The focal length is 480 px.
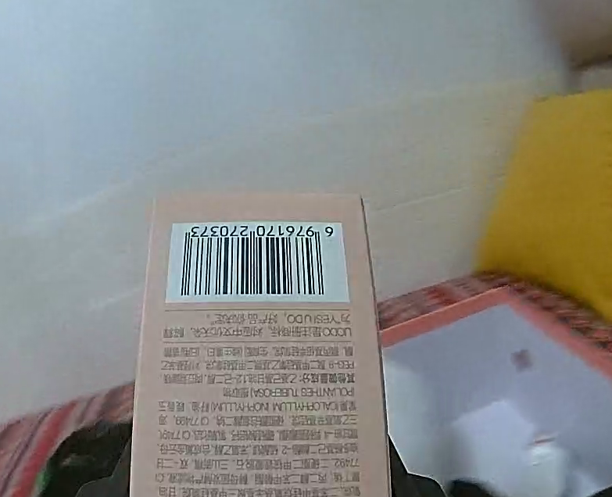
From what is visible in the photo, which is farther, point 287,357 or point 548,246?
point 548,246

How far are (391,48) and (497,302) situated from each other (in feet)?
1.803

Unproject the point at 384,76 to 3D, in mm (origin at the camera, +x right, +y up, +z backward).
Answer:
(141, 307, -815)

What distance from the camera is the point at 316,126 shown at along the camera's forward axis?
0.813m

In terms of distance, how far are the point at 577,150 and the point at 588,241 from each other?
0.159m

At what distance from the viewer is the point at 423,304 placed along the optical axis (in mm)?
781

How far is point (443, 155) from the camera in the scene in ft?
2.810

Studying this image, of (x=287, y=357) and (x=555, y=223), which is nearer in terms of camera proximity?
(x=287, y=357)

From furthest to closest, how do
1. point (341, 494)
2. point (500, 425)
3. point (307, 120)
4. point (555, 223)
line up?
point (307, 120) → point (555, 223) → point (500, 425) → point (341, 494)

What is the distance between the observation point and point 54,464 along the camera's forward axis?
50.1 centimetres

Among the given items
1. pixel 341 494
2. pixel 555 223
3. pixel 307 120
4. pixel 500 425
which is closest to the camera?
pixel 341 494

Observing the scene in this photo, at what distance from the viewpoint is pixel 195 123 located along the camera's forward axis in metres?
0.781

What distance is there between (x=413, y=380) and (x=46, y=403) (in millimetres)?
773

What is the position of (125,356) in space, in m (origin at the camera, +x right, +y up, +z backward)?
(-0.332, -0.195, -0.831)

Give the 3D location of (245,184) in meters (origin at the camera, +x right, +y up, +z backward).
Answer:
(-0.100, 0.109, -0.812)

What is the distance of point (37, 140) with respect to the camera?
0.739 m

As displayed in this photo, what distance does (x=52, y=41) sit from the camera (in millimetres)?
712

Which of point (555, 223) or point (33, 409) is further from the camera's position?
point (33, 409)

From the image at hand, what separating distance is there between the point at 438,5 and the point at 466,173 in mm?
326

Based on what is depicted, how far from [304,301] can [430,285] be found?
0.828m

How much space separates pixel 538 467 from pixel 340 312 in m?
0.332

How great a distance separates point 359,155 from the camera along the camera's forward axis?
83.3 centimetres

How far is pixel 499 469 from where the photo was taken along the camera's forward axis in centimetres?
35.6
